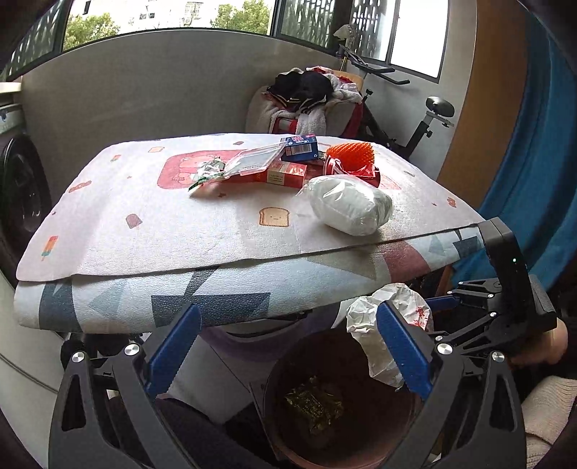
Of the spot at pixel [311, 128] and the spot at pixel [266, 125], the one farther from the camera is the spot at pixel [266, 125].
The distance from the spot at pixel [266, 125] to the spot at pixel [321, 378] is 125.1 cm.
Of the spot at pixel [424, 268] and the spot at pixel [321, 378], the one with the larger depth is the spot at pixel [321, 378].
